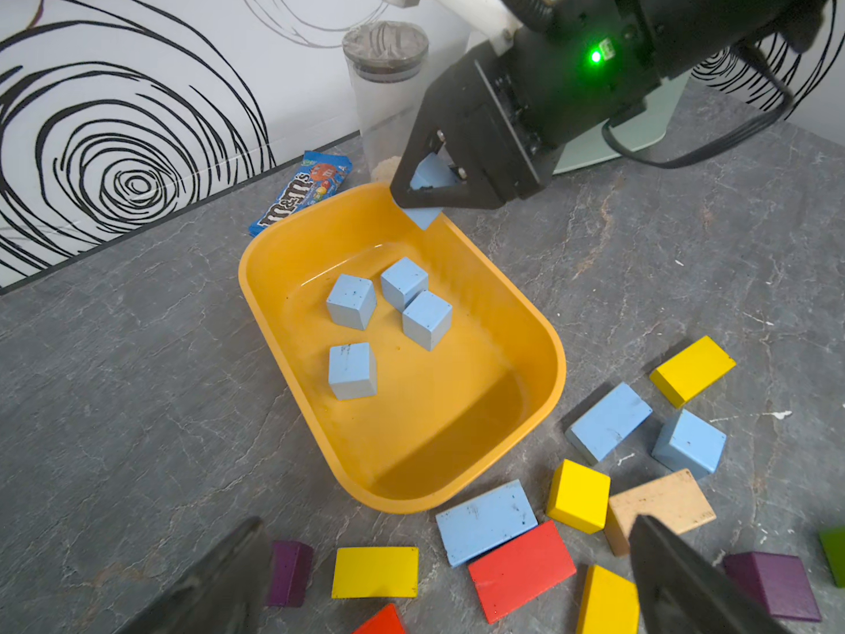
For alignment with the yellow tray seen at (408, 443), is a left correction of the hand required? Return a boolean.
true
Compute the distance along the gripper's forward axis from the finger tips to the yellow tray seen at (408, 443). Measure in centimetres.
14.9 cm
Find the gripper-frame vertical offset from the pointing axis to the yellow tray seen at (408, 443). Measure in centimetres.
down by 12.5 cm
